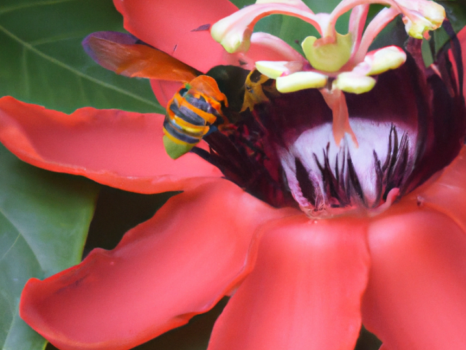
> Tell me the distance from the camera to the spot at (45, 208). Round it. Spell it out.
Twelve centimetres
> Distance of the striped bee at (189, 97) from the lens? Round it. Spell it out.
Ten centimetres
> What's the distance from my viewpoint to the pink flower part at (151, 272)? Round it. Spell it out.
Eleven centimetres
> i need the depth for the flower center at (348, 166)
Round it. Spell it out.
Eleven centimetres
